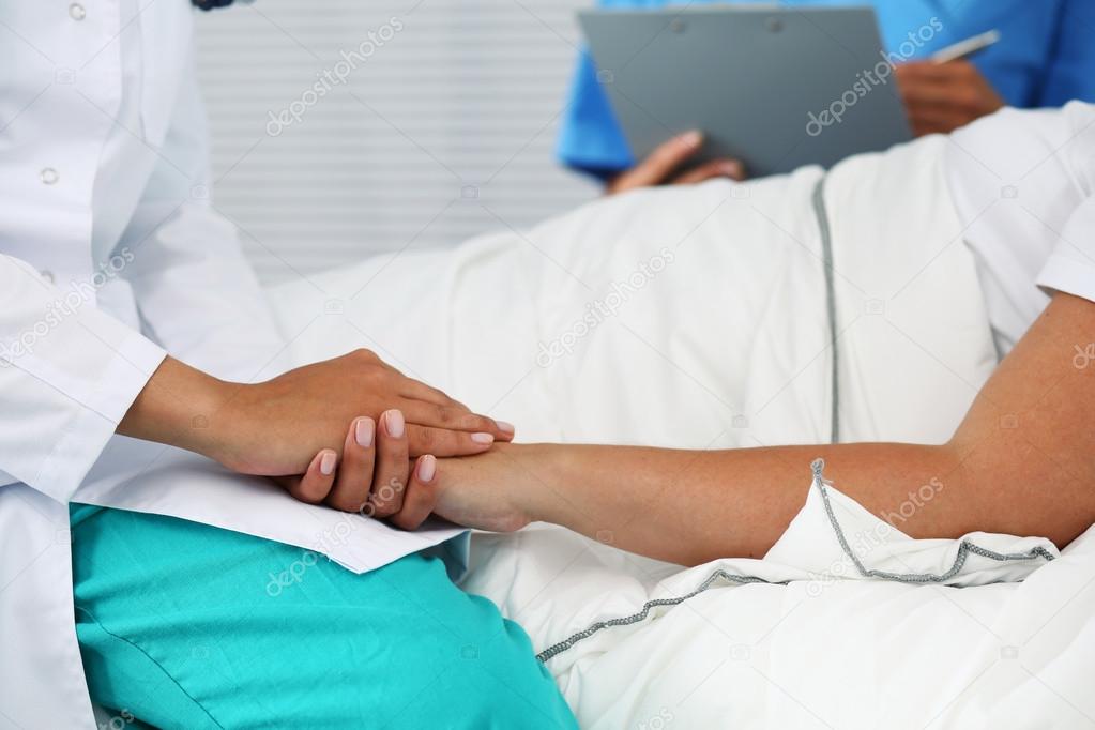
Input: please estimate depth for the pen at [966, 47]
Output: 67.3in
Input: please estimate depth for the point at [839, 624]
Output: 42.7in
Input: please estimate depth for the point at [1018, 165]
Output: 50.7in
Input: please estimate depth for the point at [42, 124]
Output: 47.1in
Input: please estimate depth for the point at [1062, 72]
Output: 74.5in
